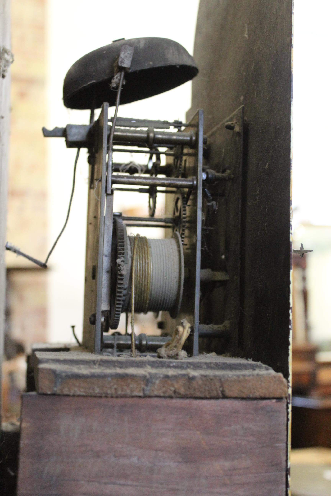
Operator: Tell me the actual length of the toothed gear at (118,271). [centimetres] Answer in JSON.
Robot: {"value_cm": 6.8}
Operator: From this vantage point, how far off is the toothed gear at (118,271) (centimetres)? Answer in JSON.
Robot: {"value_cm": 46.2}
